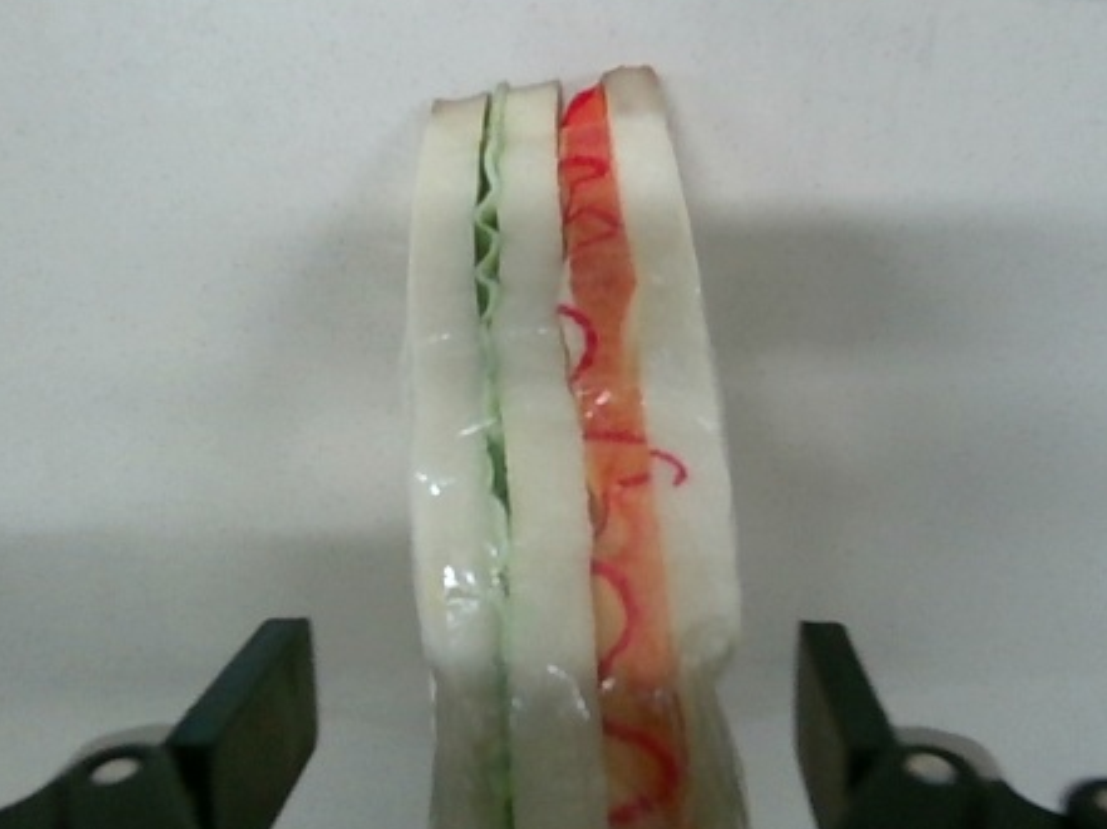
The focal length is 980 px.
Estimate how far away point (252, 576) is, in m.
0.221
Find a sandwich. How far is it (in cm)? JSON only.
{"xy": [566, 576], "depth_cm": 14.0}
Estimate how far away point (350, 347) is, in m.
0.210
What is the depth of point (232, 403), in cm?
21.0
